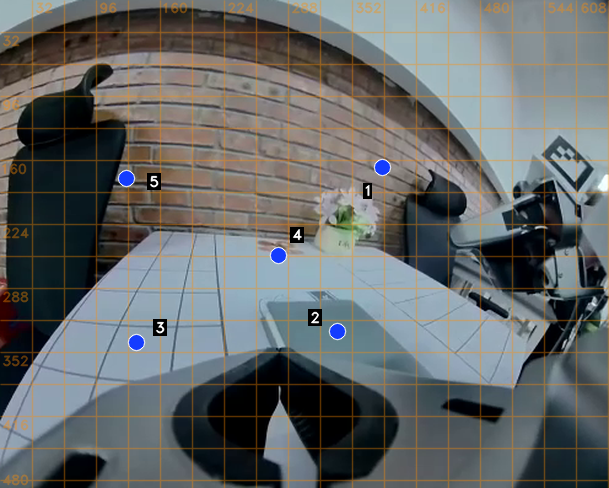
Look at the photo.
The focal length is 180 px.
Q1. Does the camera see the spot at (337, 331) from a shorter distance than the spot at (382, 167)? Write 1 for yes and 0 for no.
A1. 1

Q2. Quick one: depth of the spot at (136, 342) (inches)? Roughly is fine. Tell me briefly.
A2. 5 inches.

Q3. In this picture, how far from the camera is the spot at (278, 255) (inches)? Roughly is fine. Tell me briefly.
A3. Roughly 17 inches from the viewpoint.

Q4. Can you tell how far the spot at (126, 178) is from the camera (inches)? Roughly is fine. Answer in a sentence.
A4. The camera is 14 inches from the spot at (126, 178).

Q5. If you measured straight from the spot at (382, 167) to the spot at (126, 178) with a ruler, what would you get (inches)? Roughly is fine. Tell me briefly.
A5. Somewhere around 36 inches.

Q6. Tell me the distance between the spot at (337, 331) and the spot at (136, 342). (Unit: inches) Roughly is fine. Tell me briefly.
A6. Looks like 9 inches.

